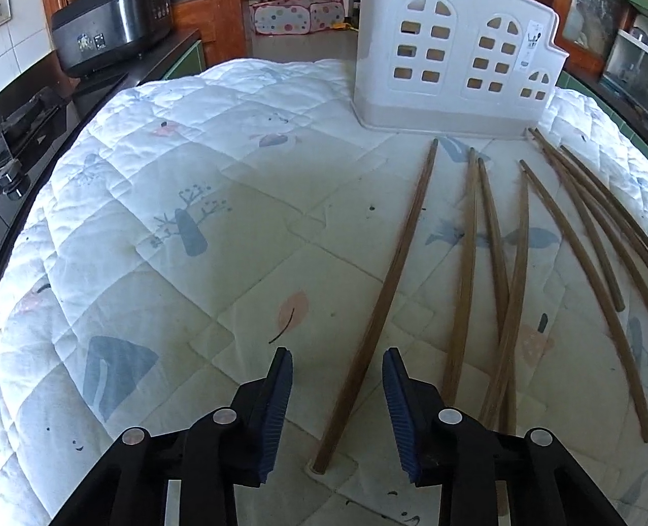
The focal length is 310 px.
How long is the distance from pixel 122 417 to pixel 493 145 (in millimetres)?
331

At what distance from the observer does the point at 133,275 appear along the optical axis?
15.7 centimetres

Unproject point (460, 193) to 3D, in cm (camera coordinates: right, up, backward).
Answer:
(9.3, 4.9, -19.7)

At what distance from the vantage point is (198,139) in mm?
236

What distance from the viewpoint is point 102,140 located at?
252 millimetres

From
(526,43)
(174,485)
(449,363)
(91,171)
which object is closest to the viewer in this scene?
(174,485)

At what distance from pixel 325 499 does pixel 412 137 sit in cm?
25.0

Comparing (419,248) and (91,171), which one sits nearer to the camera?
(419,248)

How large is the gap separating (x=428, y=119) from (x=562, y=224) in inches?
5.38

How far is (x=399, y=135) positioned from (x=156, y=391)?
24.4 cm

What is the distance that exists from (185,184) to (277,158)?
0.069 meters

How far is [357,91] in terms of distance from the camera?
9.55 inches

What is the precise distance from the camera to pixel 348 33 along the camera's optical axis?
3039mm

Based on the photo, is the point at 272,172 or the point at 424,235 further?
the point at 272,172

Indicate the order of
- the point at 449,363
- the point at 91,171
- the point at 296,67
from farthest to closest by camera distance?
1. the point at 296,67
2. the point at 91,171
3. the point at 449,363

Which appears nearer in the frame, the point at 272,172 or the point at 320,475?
the point at 320,475

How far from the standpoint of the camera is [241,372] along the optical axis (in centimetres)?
12.9

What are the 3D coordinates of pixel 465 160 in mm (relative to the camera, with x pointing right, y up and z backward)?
(111, 83, -221)

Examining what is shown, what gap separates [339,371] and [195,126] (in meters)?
0.242

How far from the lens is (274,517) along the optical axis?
0.303ft

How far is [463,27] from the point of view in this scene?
0.526 ft

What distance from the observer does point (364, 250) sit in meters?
0.168

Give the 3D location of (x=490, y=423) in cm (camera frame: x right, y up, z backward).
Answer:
(7.4, -7.1, -11.2)
